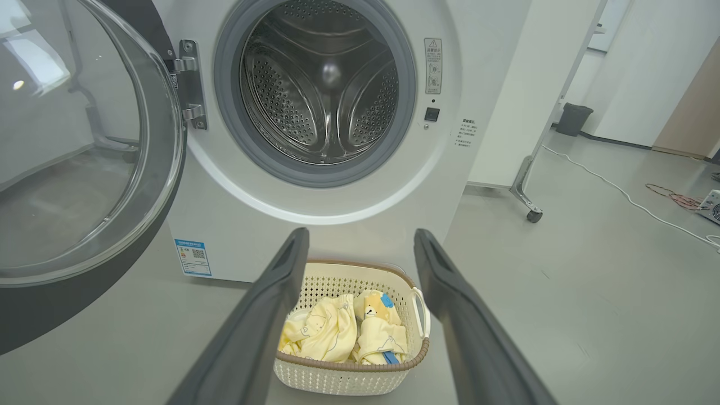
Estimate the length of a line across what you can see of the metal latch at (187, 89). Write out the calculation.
Physical span ≈ 13.7 cm
Edges: (181, 39), (193, 127)
Span in pixels = √((193 - 181)² + (127 - 39)²) = 89 px
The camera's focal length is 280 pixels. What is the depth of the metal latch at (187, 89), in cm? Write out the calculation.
Depth = focal length · physical span / span in pixels = 280 · 13.7 / 89 = 43.1 cm
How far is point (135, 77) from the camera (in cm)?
31.1
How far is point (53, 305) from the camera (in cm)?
28.8
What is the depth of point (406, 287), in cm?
57.8
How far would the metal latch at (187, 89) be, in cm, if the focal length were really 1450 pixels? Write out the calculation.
Depth = focal length · physical span / span in pixels = 1450 · 13.7 / 89 = 223.2 cm
